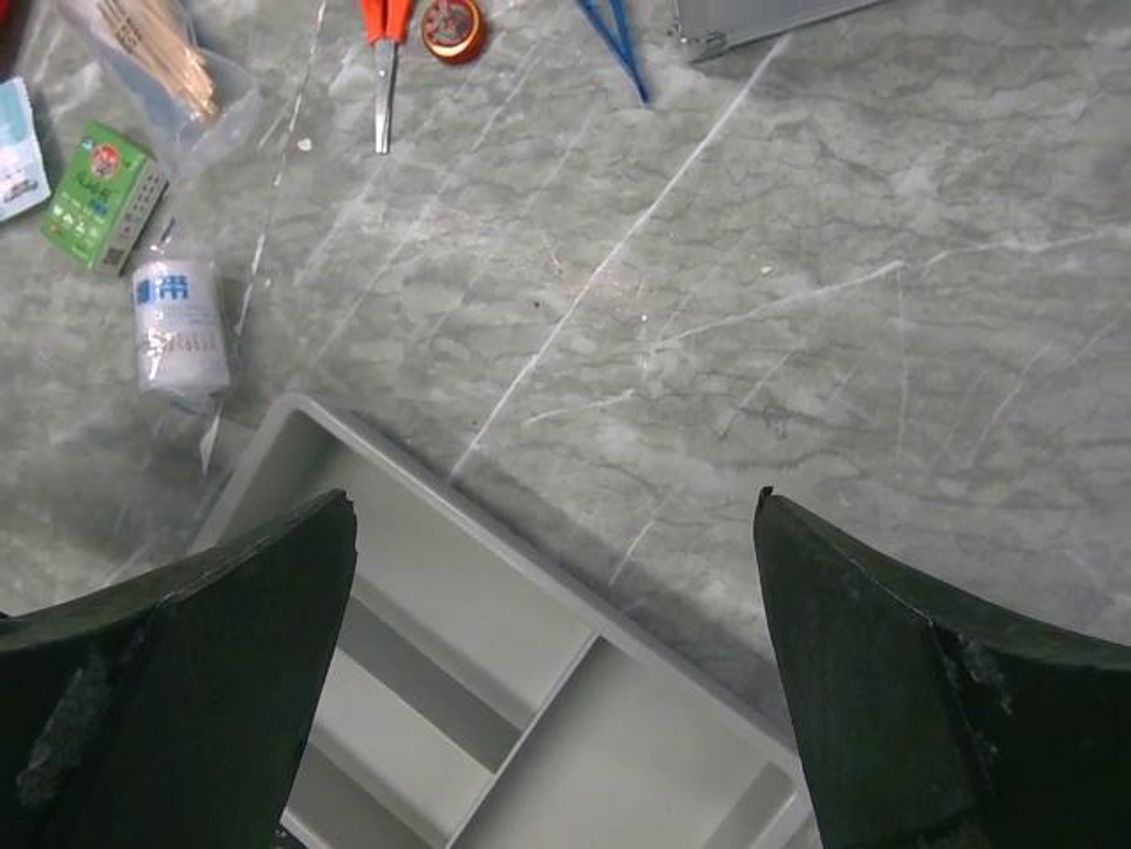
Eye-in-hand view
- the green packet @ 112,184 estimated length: 5.7 cm
